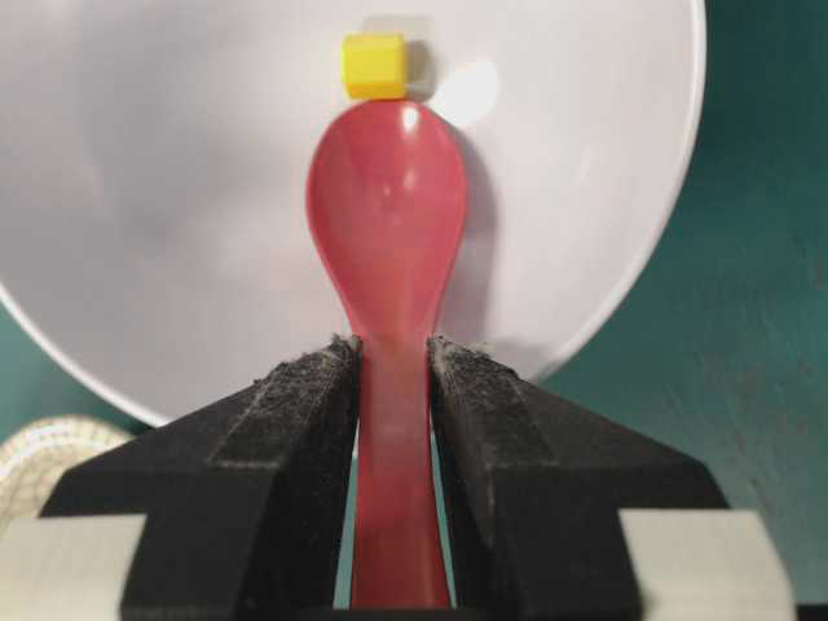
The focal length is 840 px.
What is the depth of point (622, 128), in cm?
16.7
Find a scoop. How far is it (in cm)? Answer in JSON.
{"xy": [390, 196], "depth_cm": 19.2}
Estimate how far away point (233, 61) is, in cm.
21.0
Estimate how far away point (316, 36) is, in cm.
21.0
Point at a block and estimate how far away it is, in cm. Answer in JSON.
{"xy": [373, 64], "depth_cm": 19.4}
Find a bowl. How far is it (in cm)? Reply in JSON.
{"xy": [167, 196], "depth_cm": 20.3}
